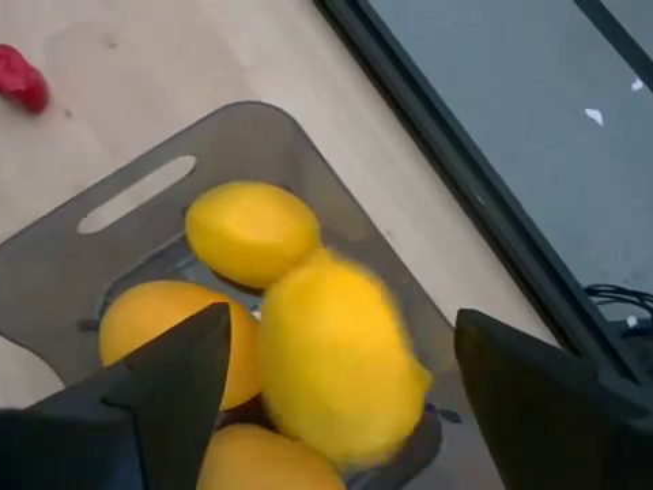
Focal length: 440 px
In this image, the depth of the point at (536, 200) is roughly 41.3 in.
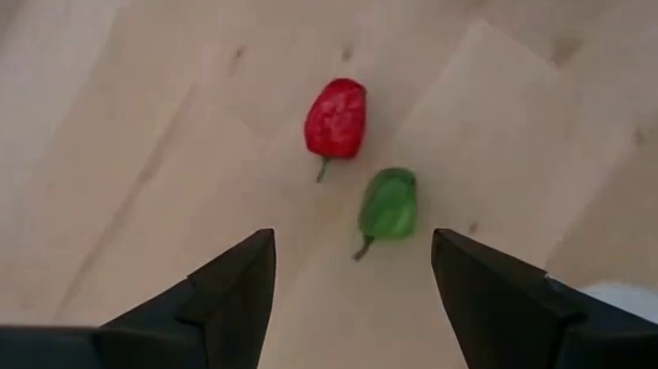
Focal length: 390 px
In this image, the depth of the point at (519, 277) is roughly 3.0 in.
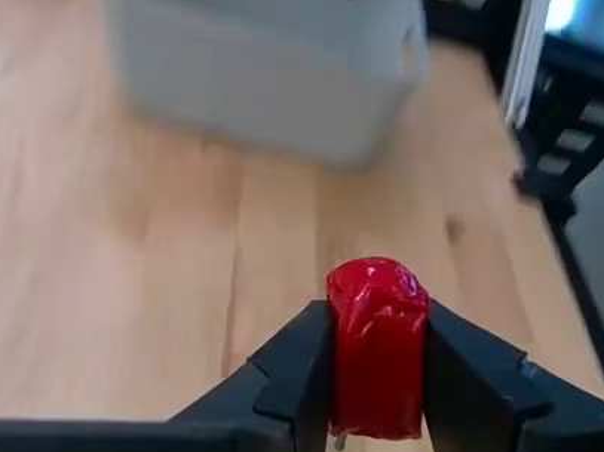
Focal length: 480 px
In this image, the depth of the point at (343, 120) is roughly 11.8 in.
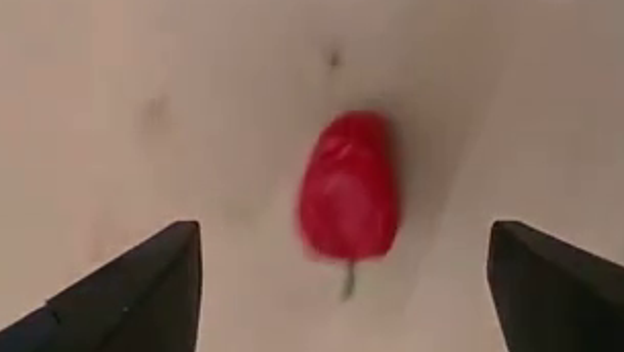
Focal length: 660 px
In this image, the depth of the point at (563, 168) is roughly 6.5 in.
